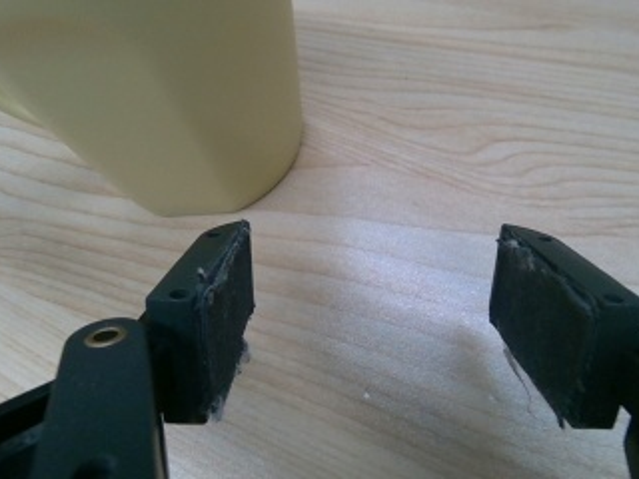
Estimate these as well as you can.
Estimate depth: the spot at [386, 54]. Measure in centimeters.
18.1
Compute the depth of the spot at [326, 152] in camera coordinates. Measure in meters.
0.159
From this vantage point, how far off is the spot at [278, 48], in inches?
4.6
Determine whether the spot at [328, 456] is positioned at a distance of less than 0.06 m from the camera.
No.
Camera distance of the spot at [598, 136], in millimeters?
145
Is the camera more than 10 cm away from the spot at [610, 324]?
No.
